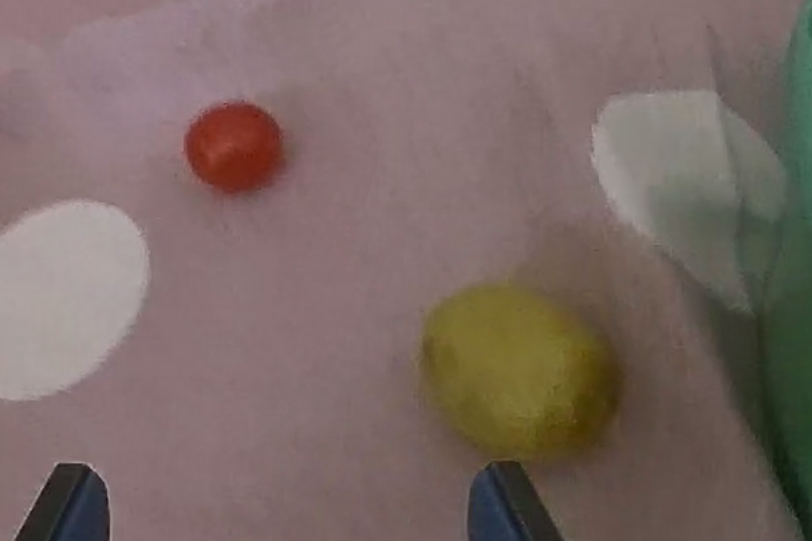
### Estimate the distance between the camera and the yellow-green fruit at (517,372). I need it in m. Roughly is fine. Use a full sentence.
The distance between the lens and the yellow-green fruit at (517,372) is 0.16 m.

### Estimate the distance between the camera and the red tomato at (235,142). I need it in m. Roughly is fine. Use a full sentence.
The distance between the lens and the red tomato at (235,142) is 0.23 m.

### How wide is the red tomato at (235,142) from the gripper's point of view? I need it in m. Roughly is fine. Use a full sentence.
The real width of the red tomato at (235,142) is roughly 0.03 m.

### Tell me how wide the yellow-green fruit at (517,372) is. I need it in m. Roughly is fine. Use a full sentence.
A grasp on the yellow-green fruit at (517,372) requires a jaw opening of about 0.04 m.

